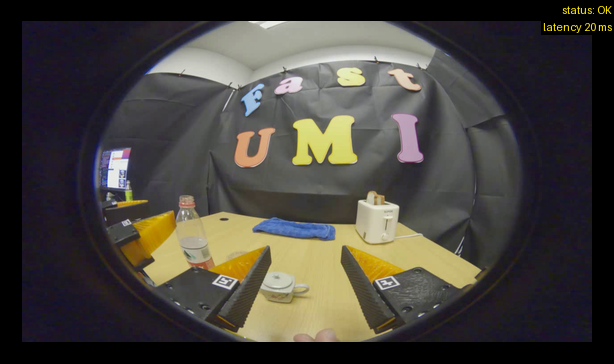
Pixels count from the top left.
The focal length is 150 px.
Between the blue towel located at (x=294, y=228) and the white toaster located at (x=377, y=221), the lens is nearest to the white toaster.
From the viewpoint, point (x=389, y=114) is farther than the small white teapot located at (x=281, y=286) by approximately four hundred seventeen millimetres.
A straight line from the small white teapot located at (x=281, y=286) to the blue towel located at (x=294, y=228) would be four hundred thirty-seven millimetres long.
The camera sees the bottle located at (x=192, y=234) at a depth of one hundred seventy-four millimetres.
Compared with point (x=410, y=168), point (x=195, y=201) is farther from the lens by two hundred ninety-two millimetres.
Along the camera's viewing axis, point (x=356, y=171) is six hundred seventy-five millimetres out.
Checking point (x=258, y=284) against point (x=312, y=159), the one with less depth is point (x=258, y=284).
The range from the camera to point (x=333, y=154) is seven hundred eighteen millimetres.
